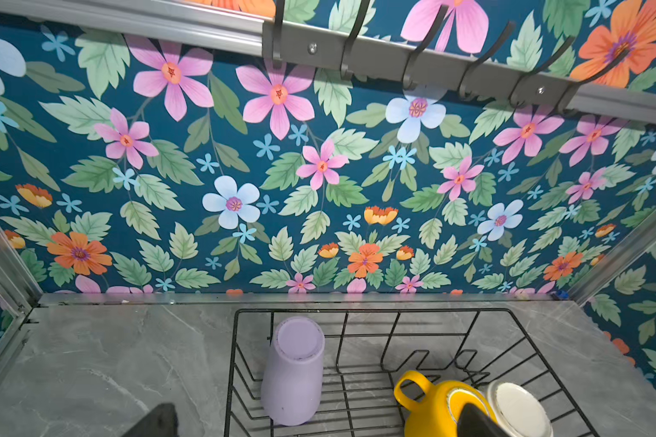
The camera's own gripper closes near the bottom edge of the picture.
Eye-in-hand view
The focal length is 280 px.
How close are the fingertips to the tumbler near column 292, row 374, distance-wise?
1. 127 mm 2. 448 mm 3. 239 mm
3
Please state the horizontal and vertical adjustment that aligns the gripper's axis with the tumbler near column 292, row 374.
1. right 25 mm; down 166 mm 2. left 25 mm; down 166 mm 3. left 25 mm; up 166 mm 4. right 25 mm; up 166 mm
2
